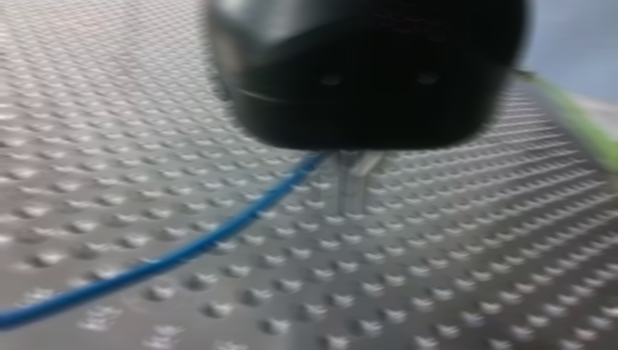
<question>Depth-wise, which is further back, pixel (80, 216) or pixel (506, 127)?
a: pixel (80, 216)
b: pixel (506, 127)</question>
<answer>b</answer>
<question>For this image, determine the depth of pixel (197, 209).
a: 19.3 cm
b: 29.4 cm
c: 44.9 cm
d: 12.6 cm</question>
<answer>a</answer>
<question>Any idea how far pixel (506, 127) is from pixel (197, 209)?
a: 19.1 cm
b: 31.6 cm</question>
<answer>b</answer>
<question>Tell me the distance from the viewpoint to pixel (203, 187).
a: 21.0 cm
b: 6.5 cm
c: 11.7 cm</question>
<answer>a</answer>
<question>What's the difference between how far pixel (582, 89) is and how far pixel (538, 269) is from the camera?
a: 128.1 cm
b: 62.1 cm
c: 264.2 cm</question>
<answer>b</answer>
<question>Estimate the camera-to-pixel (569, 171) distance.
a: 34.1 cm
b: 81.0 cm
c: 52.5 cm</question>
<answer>a</answer>
